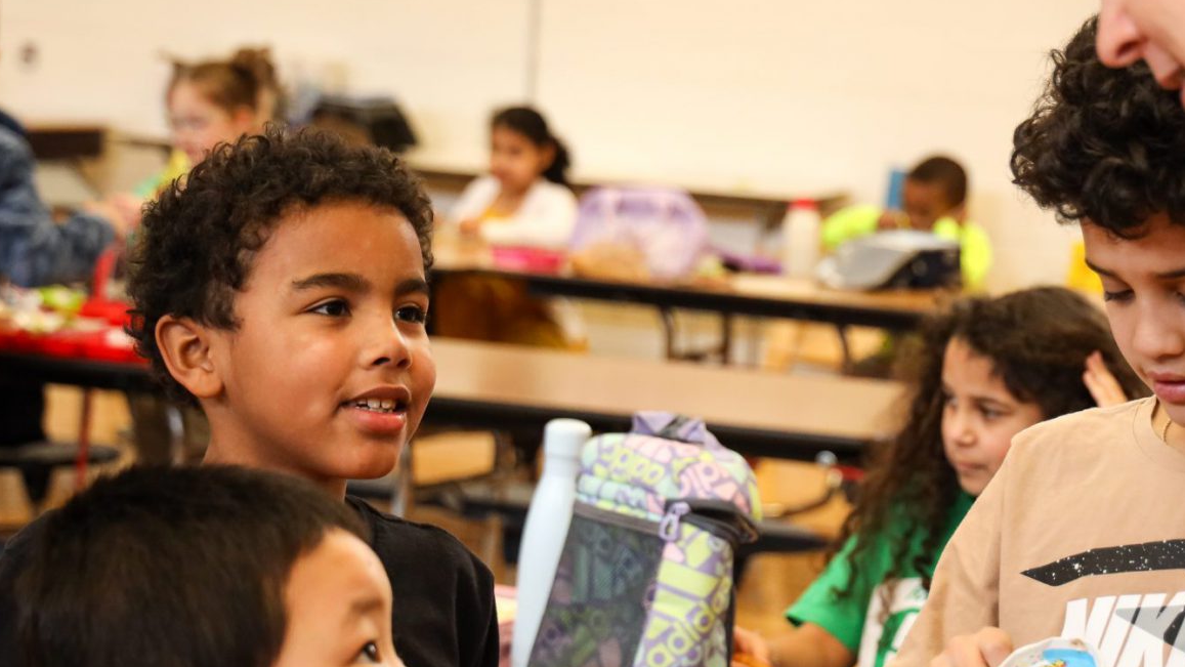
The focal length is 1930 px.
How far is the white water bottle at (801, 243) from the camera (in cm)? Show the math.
Endpoints: (802, 198), (800, 278)
Actual span ≈ 33.5 cm
Apparent span = sqrt((802 - 800)^2 + (278 - 198)^2) = 80 px
Depth = focal length * actual span / apparent span = 1930 * 33.5 / 80 = 808.2 cm
